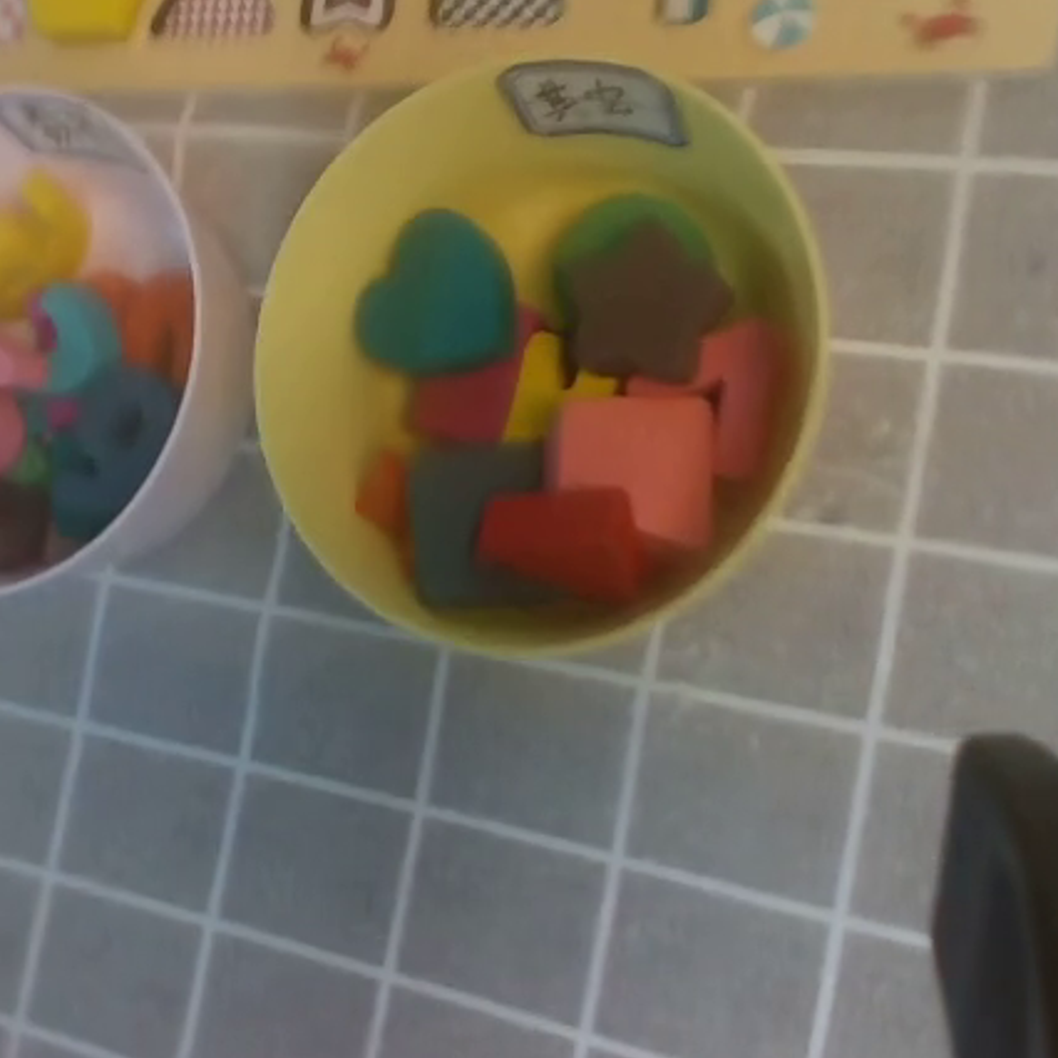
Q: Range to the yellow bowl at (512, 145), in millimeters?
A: I'd estimate 336 millimeters.
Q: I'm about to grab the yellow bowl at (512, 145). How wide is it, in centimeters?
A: About 11.7 centimeters across.
